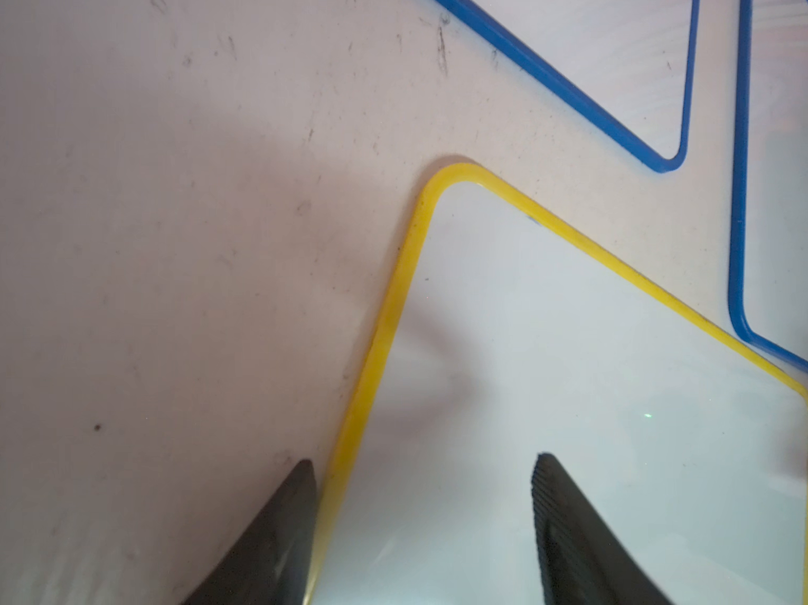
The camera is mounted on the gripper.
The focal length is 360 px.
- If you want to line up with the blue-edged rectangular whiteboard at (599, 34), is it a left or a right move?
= right
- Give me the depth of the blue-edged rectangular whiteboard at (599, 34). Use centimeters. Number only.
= 16.9
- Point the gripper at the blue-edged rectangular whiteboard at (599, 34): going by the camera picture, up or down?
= up
